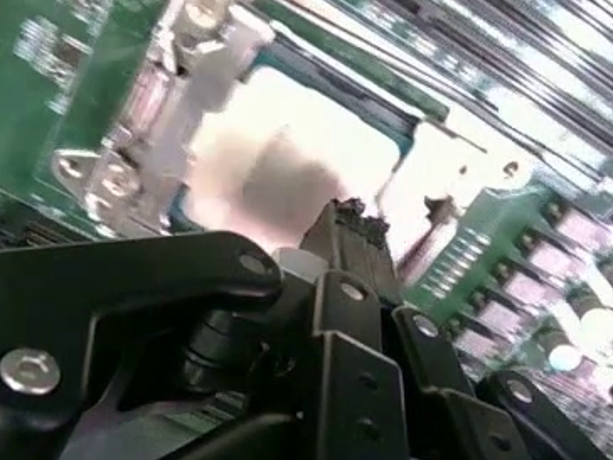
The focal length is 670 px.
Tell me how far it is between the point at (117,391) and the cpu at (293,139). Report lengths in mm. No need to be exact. 77
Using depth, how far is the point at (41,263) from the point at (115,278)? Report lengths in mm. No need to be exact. 10
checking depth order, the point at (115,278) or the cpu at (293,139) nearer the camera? point at (115,278)
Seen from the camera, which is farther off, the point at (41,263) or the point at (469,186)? point at (469,186)
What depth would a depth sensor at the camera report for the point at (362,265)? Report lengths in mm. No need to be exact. 148
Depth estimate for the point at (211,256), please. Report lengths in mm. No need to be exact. 111
